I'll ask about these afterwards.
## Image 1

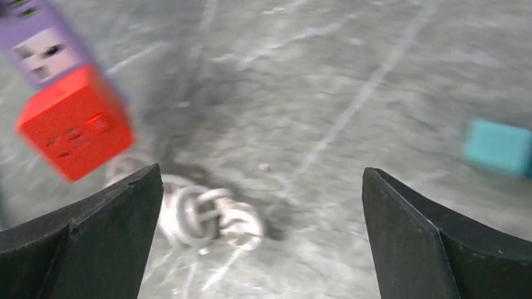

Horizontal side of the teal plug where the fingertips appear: left
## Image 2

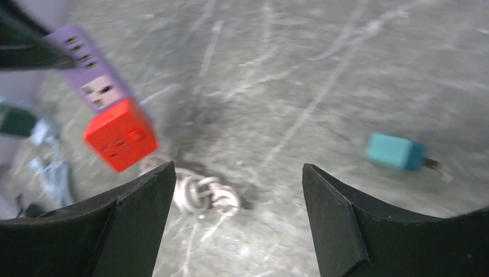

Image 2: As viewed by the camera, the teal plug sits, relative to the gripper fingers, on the right.
